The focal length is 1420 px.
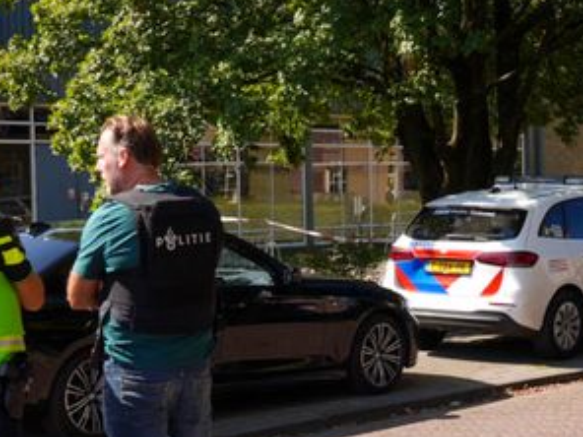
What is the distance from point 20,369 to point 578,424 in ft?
19.8

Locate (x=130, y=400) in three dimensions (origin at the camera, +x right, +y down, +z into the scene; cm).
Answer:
(-58, 67, 528)

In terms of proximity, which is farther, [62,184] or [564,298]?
[62,184]

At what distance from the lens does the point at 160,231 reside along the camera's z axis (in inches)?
204

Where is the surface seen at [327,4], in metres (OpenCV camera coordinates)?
(0.38, -2.15, 14.54)

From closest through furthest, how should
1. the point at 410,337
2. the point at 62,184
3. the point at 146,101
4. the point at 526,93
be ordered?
the point at 410,337 < the point at 146,101 < the point at 526,93 < the point at 62,184

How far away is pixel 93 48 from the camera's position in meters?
16.0

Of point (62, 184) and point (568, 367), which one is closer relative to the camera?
point (568, 367)

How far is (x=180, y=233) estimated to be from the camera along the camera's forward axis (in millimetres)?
5216

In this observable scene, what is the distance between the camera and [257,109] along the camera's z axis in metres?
14.4

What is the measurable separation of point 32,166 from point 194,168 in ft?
55.0

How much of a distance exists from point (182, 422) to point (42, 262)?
4.34 metres

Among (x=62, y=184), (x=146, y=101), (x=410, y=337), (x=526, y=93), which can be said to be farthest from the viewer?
(x=62, y=184)

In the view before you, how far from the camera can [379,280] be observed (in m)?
16.0

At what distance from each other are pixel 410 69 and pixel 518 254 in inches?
160

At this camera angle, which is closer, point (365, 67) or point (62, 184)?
point (365, 67)

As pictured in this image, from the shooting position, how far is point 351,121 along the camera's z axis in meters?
21.1

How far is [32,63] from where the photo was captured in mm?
16676

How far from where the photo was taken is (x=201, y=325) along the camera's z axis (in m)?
5.36

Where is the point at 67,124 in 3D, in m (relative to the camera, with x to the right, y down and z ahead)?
(-2.38, -0.99, 15.76)

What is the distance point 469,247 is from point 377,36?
270cm

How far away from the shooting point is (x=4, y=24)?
33.2 m

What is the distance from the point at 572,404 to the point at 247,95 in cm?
492
